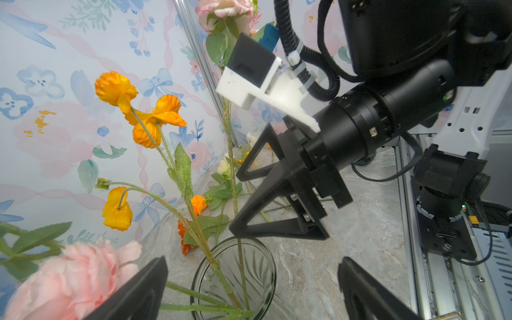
> Robot, how far are your fingertips from the green stem @ (134, 112)? In mm, please. No need to be exact. Format: JSON
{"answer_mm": 207}
